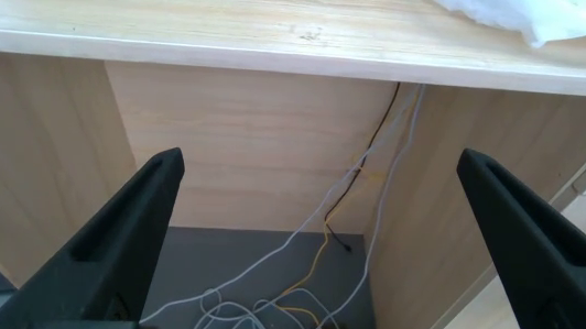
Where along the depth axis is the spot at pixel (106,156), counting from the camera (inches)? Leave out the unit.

32.1

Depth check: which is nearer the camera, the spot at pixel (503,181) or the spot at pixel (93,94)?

spot at pixel (503,181)

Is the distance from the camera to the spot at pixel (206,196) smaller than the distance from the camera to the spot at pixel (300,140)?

no

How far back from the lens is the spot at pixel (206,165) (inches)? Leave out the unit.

39.7

